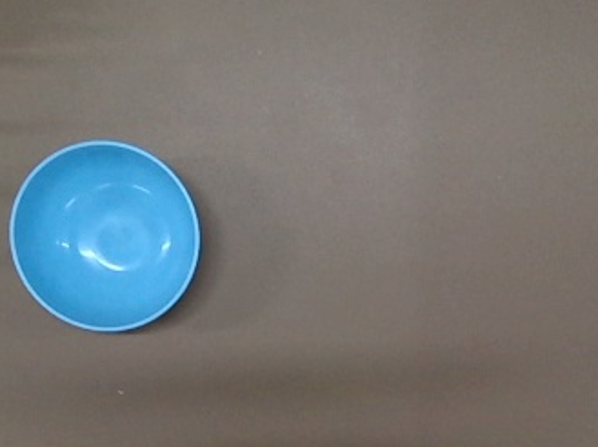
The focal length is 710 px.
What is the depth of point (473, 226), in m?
0.557
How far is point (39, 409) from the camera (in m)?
0.572
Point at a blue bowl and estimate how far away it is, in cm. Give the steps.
Position in the image: (104, 226)
Edge pixels: (37, 168), (173, 304)
Apparent span = sqrt((173 - 37)^2 + (304 - 168)^2) = 192 px
True span: about 13.6 cm
Depth = focal length * true span / apparent span = 710 * 13.6 / 192 = 50.3 cm
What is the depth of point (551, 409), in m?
0.578
